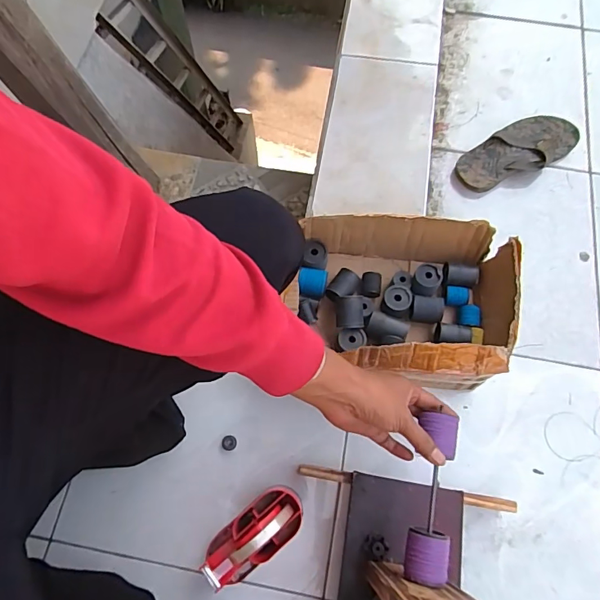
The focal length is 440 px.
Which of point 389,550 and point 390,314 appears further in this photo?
point 390,314

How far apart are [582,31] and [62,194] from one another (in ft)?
3.986

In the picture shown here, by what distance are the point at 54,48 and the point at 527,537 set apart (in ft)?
3.470

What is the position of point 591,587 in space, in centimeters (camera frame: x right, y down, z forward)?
(41.3, 40.7, 62.9)

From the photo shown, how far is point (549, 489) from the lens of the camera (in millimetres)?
661

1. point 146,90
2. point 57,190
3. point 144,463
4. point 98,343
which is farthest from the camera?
point 146,90

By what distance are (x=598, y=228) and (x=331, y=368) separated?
2.226 ft

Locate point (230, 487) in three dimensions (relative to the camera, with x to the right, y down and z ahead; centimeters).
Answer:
(-10.5, 28.2, 66.8)

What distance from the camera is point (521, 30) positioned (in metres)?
1.017

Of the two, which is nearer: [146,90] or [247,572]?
[247,572]

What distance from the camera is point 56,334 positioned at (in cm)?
44.9

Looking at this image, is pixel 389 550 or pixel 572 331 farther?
pixel 572 331

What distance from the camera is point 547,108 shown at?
919mm

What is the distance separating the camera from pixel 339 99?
0.876 metres

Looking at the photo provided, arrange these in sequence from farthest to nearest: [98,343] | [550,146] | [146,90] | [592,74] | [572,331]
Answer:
[146,90] → [592,74] → [550,146] → [572,331] → [98,343]

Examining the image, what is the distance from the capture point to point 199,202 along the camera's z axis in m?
0.489

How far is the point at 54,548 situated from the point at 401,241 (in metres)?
0.699

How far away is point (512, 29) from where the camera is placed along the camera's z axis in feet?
3.351

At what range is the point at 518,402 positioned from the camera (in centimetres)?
70.9

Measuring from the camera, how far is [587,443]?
687 millimetres

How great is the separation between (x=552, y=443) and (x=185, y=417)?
0.570 metres

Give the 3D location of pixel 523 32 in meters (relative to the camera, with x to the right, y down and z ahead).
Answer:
(0.512, -0.612, 1.016)

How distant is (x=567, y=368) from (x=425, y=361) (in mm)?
291
